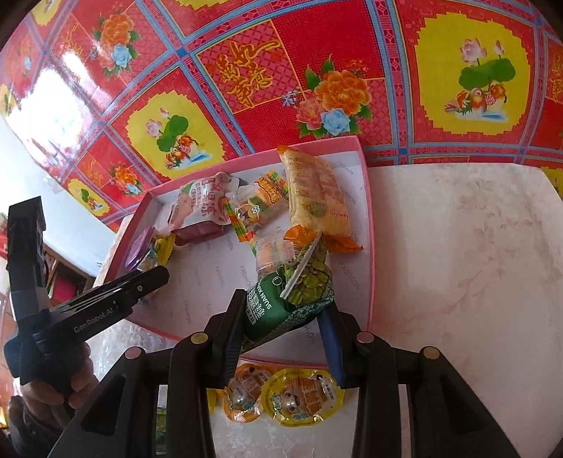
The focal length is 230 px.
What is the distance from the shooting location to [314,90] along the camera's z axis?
148 millimetres

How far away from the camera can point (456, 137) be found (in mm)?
142

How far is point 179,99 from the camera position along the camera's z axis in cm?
16.5

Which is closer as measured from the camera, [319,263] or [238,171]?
[319,263]

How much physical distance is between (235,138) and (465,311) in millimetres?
229

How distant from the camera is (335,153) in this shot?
189 millimetres

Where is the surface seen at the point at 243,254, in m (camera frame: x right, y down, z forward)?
(-0.031, 0.021, 0.185)

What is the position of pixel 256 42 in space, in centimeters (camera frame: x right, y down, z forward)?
(-1.8, -13.2, 11.9)

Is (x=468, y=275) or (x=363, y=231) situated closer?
(x=468, y=275)

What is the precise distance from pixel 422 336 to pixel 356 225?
9.0 cm

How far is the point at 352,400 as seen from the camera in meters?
0.10

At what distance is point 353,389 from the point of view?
0.10 meters

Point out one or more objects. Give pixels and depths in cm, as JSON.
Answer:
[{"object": "green snack packet", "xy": [309, 280], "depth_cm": 9.3}, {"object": "pale floral table", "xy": [467, 266], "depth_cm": 10.8}, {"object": "orange cracker pack", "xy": [316, 188], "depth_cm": 15.4}]

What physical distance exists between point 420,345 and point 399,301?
31mm

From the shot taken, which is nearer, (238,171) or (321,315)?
(321,315)

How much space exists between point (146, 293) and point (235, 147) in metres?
0.16

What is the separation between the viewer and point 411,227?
0.469 ft

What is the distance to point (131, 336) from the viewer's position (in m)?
0.18
